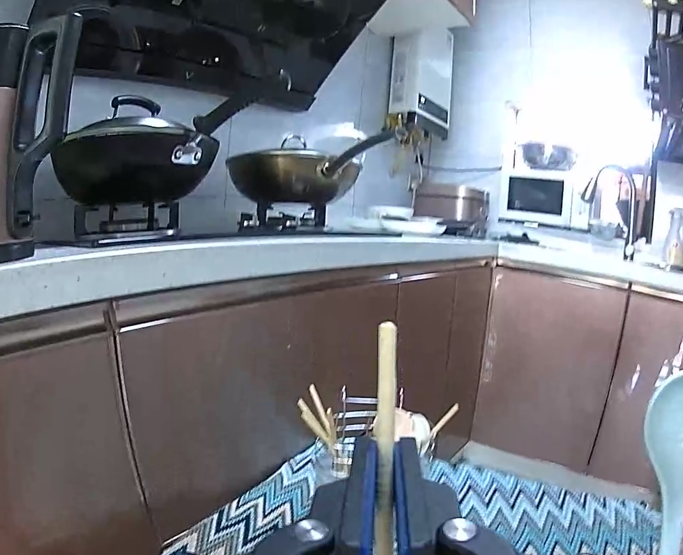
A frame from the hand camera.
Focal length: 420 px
From the viewpoint of this photo, pixel (603, 204) is 1.461 m away.
Along the optical axis, pixel (627, 279) lies beyond pixel (333, 312) by 0.343 m.
The photo places pixel (435, 109) at a depth of 1.689 m.
The scene depth at pixel (274, 520) is 0.463 m.
From the camera's viewpoint, the farther of pixel (576, 292) and pixel (380, 199) is pixel (380, 199).
Measured point to point, pixel (380, 199) and pixel (576, 292) are 0.885 m apart.
